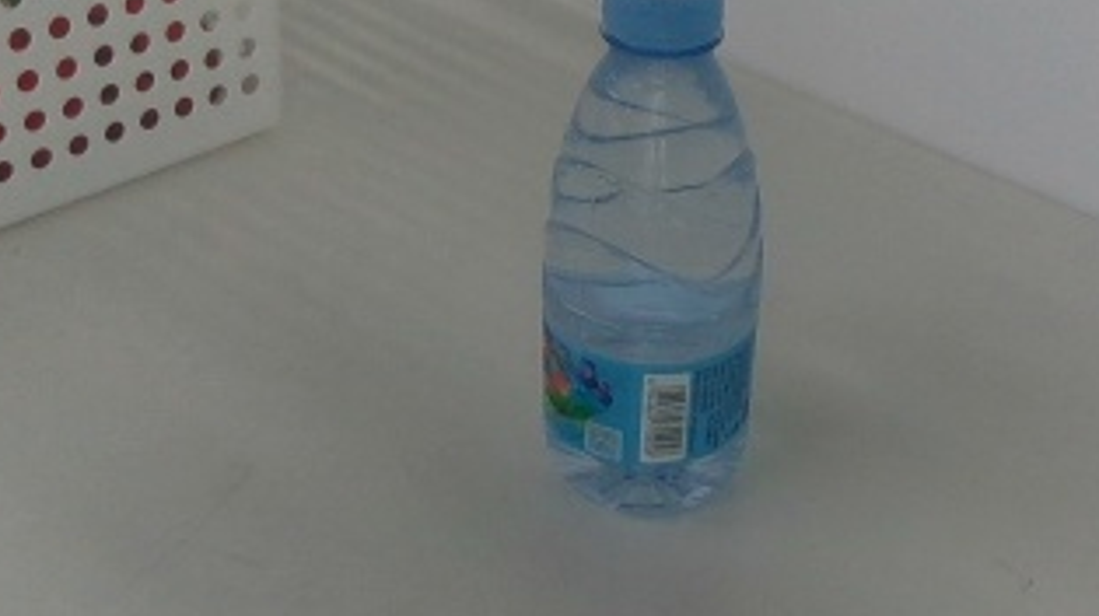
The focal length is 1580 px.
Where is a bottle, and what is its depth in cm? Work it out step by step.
Location: (656, 194)
Opposite edges: (547, 234), (757, 234)
Apparent span = 757 - 547 = 210 px
Real span ≈ 5.9 cm
Depth = focal length · real span / apparent span = 1580 · 5.9 / 210 = 44.4 cm
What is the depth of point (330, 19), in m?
0.752
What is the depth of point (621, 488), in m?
0.483
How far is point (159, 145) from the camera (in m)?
0.624
